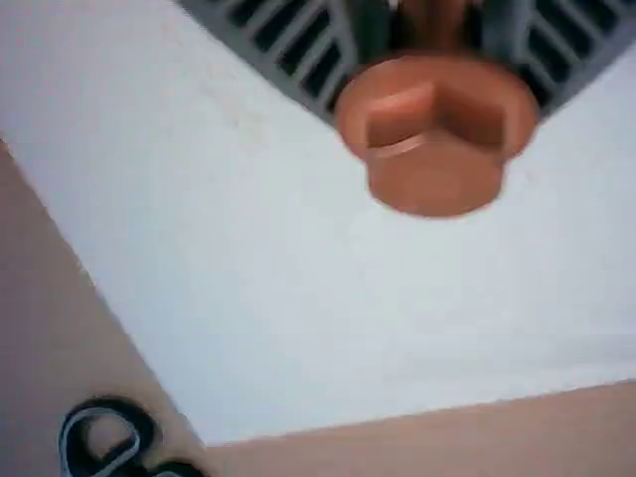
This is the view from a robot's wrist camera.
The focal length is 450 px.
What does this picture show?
A gripper with dark ribbed fingers and an orange-brown piece between them is above a white sheet on a tan surface, with what look like scissor handles in the bottom left corner.
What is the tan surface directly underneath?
The white sheet
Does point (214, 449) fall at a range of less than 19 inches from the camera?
yes
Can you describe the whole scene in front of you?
Your dark, slatted gripper fingers come in from the top of the view, with a rounded orange-brown piece at the point where they meet. Below is a large, mostly blank white sheet lying on a tan surface. At the bottom left, dark looped handles with a lighter inner edge, probably from a pair of scissors, are partly in view.
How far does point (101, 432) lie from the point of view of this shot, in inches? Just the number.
8.1
